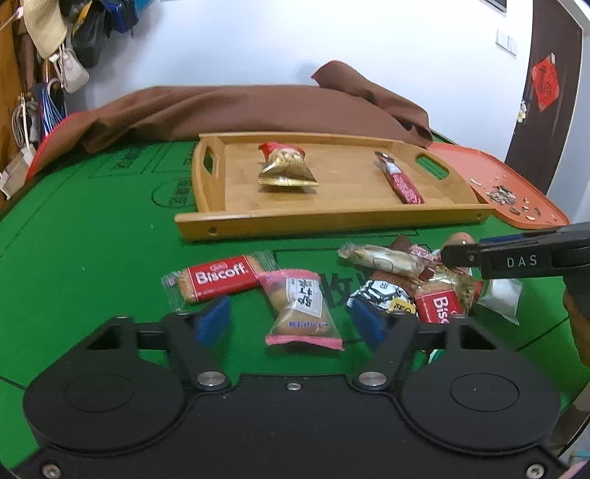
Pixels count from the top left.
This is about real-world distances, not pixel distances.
> Measure how far the spot at (130, 247) and the spot at (242, 62) are from each other.
They're about 86.7cm apart.
> For this image, determine the depth of the spot at (141, 78).
78.6cm.
> If you stretched a string from the spot at (72, 301) straight to the spot at (478, 212), how long would it be?
About 43.8cm apart.
> distance from camera to the spot at (478, 212)?
Close to 29.4cm.
> Distance between the spot at (61, 237) and the spot at (325, 34) please
Straight line: 98.9cm.
> Range to the spot at (61, 237)?
Roughly 21.4cm from the viewpoint.
> If I'm looking through this camera, how far away is the spot at (130, 247)?
About 21.8cm from the camera.
